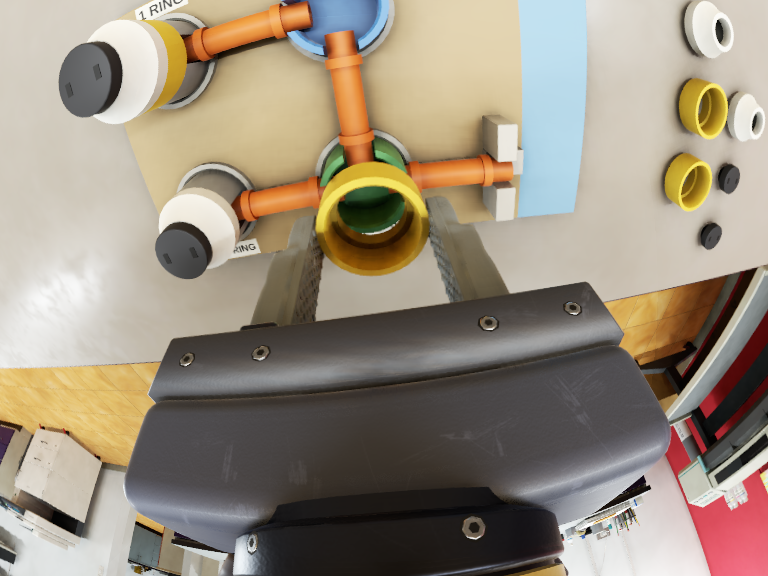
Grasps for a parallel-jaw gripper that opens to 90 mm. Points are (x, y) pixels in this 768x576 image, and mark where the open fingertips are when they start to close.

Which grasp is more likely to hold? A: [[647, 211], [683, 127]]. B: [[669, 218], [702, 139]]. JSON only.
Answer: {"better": "B", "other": "slips"}

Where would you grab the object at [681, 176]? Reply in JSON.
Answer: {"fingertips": [[665, 209], [696, 144]]}

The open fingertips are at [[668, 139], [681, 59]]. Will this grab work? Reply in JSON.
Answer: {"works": false, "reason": "slips"}

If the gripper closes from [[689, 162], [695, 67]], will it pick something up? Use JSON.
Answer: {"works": false, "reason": "blocked"}

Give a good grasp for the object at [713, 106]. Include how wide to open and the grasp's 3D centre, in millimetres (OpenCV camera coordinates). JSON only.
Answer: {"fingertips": [[687, 142], [702, 68]], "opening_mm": 71, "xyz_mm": [267, -156, 183]}

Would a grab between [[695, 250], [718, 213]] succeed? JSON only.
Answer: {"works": true}

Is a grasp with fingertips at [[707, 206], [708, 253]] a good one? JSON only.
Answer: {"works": true}

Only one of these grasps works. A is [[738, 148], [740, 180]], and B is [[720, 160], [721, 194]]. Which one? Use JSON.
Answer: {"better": "B", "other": "misses"}

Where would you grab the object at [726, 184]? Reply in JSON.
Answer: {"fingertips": [[715, 197], [732, 153]]}

